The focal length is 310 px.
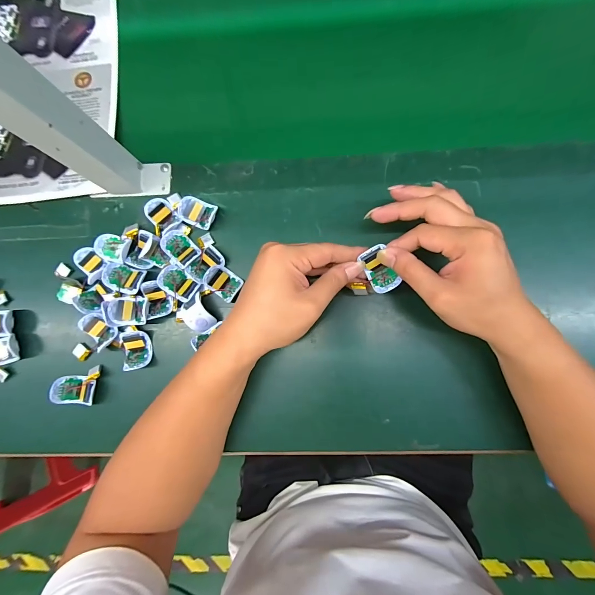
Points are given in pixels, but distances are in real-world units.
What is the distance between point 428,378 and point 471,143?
2.464ft

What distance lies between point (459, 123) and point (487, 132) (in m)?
0.076

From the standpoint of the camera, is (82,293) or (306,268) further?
(82,293)

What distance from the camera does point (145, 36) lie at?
1.434ft

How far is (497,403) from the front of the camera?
0.308m

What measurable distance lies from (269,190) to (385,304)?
0.187 metres

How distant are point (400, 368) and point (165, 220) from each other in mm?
320

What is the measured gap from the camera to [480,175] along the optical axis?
33.9 cm

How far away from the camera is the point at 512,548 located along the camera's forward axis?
1.000 meters

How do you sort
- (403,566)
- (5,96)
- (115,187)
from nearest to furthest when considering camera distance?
(5,96), (403,566), (115,187)

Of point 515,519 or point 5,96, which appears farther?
point 515,519

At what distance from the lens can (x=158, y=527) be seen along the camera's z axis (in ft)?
0.940

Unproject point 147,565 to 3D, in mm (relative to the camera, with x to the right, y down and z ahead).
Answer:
(-122, 219, 266)

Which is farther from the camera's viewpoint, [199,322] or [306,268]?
[199,322]

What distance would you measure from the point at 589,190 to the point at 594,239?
5.5 centimetres

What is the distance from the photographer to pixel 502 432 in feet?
1.011

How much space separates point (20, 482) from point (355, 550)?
4.628 feet

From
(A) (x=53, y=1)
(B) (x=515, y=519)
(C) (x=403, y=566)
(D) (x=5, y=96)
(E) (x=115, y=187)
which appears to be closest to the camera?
(D) (x=5, y=96)

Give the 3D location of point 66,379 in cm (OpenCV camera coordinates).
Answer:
(-25.5, 9.0, 36.0)

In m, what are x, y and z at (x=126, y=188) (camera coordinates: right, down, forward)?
(-0.193, -0.125, 0.361)

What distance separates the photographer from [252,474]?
0.484m

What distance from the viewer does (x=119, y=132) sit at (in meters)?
0.414

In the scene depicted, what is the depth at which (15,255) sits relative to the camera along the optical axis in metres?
0.393
